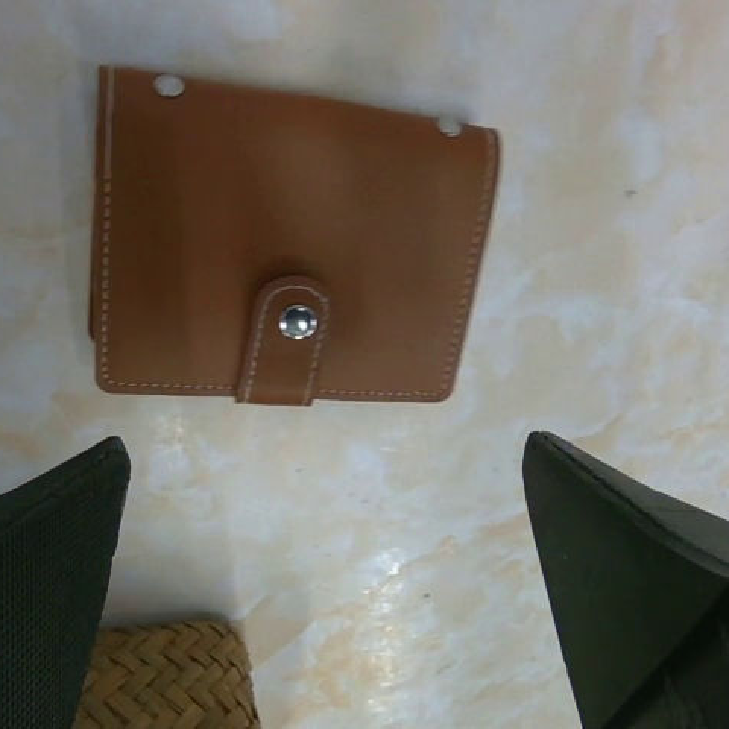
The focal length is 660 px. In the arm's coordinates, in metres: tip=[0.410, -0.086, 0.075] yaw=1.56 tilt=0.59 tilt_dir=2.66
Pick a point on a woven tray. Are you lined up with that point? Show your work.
Woven tray: pixel (169, 675)
Spot straight below the gripper: (288, 386)
Error right in the image ≈ -0.041 m
Error up in the image ≈ -0.086 m
Image right, in the arm's axes = (cos(yaw), sin(yaw)) = (cos(1.56), sin(1.56)) = (0.011, 1.000)
Image up, in the arm's axes = (-sin(yaw), cos(yaw)) = (-1.000, 0.011)
Move = error right * image right + error up * image up = -0.041 * (0.011, 1.000) + (-0.086) * (-1.000, 0.011) = (0.086, -0.042) m
Target = tip + move = (0.410, -0.086) + (0.086, -0.042) = (0.496, -0.128) m
Length of the move = sqrt(0.086^2 + (-0.042)^2) = 0.096 m
Lined up (within 0.02 m)? 0.096 >= 0.02, so no
